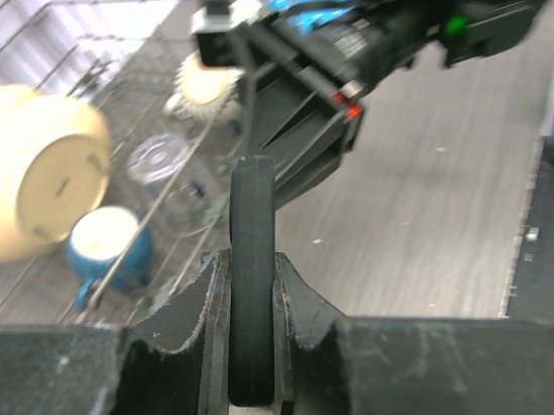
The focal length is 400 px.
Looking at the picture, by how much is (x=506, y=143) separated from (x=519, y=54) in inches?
6.11

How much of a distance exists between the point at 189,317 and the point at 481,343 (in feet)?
0.196

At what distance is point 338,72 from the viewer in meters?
0.236

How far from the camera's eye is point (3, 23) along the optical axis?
23.67 inches

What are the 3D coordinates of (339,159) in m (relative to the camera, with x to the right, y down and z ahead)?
(0.042, -0.032, 0.271)

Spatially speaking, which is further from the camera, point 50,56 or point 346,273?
point 50,56

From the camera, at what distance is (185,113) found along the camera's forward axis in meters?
0.492

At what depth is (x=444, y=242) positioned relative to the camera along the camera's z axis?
0.416 meters

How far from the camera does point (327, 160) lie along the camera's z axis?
26.3cm

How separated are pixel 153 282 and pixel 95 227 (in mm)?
95

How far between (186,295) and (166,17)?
2.843 ft

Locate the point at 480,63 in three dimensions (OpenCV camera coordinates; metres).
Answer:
(0.271, -0.193, 0.539)

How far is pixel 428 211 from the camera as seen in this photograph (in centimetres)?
43.8

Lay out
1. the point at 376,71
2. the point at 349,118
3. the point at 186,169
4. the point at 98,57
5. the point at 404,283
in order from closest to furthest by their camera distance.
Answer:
the point at 349,118, the point at 376,71, the point at 186,169, the point at 404,283, the point at 98,57

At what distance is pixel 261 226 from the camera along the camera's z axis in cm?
11.3

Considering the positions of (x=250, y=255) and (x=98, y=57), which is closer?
(x=250, y=255)

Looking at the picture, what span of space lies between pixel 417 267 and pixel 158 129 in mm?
427

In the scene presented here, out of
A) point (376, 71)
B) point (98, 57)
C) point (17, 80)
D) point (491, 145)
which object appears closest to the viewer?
point (376, 71)

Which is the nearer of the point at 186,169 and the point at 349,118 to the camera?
the point at 349,118

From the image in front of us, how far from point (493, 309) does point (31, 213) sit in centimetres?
46.5

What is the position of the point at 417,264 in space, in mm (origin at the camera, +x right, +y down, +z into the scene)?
(143, 58, 410)

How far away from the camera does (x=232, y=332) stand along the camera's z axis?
4.00 inches

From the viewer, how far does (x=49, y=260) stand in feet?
1.739
